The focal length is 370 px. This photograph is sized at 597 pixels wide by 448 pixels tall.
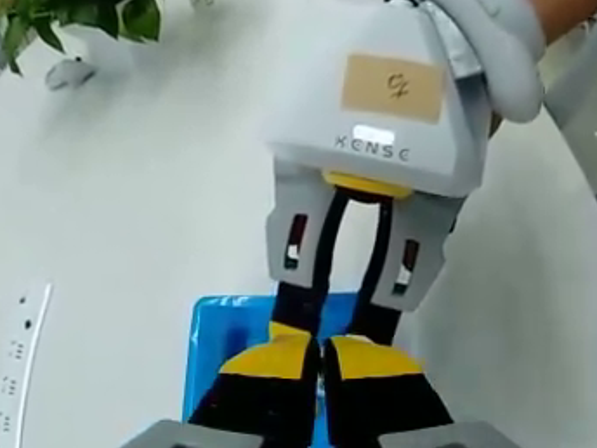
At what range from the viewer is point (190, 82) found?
48.5 centimetres

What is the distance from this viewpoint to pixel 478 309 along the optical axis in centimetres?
25.8

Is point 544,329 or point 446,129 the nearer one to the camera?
point 446,129

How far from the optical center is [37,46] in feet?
2.52

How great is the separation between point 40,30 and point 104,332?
44.7 cm

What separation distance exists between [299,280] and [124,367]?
205mm

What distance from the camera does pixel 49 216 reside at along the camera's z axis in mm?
379

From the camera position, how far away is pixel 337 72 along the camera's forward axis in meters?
0.09

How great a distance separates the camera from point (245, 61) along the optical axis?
0.49 m

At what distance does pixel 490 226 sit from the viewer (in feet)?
0.97

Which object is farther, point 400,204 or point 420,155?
point 400,204

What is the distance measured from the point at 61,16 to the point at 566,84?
2.169ft

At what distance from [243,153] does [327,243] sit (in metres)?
0.24

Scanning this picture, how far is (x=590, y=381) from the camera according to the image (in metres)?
0.20

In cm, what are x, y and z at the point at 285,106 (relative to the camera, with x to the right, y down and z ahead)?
(-0.4, -3.1, 9.3)

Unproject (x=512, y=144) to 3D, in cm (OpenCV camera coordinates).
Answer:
(23.1, -7.9, 34.0)

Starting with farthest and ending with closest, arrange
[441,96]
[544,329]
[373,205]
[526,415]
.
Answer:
[373,205]
[544,329]
[526,415]
[441,96]

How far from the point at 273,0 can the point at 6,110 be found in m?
0.63

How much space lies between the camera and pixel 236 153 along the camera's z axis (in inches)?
15.32

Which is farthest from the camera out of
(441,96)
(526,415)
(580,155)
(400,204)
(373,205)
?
(580,155)

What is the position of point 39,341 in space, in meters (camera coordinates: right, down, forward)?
(-0.260, 0.128, 0.289)

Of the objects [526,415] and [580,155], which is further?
[580,155]

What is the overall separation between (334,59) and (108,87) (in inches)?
22.59
